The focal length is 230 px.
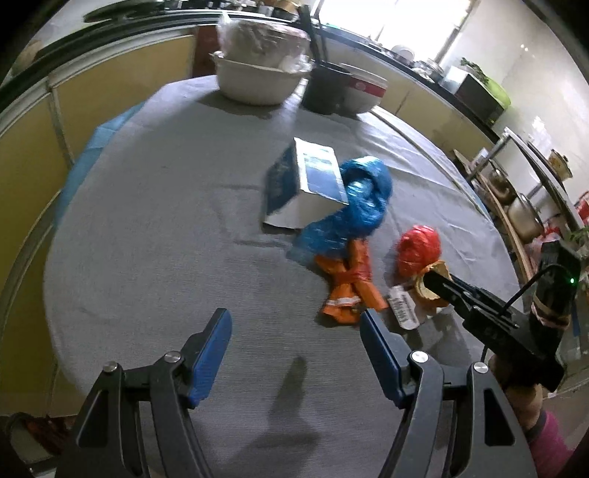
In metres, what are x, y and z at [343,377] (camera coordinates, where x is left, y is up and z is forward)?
(-0.040, -0.111, 0.156)

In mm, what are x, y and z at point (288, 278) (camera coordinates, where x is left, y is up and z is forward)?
(5, -34, 192)

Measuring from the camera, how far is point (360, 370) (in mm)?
163

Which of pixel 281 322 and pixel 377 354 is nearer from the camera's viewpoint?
pixel 377 354

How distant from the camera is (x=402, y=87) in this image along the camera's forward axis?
3.591 feet

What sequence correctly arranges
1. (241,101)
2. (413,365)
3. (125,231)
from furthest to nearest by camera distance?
(241,101)
(125,231)
(413,365)

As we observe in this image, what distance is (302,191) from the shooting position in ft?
0.589

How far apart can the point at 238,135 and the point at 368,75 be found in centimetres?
31.3

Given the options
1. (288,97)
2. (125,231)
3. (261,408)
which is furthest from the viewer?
(288,97)

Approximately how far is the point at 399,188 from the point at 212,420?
377 mm

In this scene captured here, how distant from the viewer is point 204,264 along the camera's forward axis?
0.578 feet

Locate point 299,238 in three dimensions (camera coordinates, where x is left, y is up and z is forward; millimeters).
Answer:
(-5, 0, 205)

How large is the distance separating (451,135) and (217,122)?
5.358 feet

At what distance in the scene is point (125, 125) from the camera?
0.234 m

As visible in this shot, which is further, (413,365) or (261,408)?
(261,408)

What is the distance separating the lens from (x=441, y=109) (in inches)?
43.48

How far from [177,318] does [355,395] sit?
15.4cm

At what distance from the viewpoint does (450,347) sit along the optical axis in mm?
199

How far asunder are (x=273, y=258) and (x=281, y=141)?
190 mm

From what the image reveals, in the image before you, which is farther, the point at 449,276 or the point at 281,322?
the point at 449,276

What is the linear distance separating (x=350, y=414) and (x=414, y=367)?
4.64 inches

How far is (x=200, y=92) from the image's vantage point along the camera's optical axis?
34.4 centimetres

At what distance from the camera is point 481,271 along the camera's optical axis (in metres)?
0.301
